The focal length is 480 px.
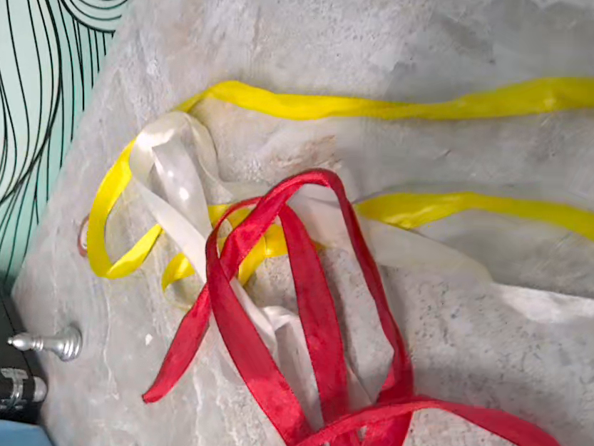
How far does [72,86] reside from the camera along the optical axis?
523mm

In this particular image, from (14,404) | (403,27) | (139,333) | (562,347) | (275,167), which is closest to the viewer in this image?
(562,347)

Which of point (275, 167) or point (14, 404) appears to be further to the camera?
point (14, 404)

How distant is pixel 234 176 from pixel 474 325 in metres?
0.177

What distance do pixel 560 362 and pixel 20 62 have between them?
52.2 centimetres

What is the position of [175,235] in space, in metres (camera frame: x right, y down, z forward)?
(-0.087, 0.010, 0.334)

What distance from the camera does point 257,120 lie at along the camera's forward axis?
0.332 m

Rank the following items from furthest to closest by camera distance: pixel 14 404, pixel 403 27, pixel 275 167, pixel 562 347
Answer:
1. pixel 14 404
2. pixel 275 167
3. pixel 403 27
4. pixel 562 347

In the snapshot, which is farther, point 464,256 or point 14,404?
point 14,404

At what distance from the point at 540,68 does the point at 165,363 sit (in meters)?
0.255

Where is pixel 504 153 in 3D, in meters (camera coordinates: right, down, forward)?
(0.089, -0.026, 0.232)

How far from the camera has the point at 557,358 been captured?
0.626ft

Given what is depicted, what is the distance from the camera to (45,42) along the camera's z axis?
1.615 ft

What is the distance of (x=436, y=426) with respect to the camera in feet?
0.693

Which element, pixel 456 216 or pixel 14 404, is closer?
pixel 456 216

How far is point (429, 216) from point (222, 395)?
15.5 cm

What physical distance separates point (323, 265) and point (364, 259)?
0.092 ft

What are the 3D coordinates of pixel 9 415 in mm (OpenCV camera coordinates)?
(-265, 165, 393)

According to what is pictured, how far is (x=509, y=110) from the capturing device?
9.19 inches

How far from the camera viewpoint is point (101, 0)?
51.1cm

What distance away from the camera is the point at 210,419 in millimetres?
286

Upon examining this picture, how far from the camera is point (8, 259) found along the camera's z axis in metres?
0.546

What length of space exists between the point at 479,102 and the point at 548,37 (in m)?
0.035
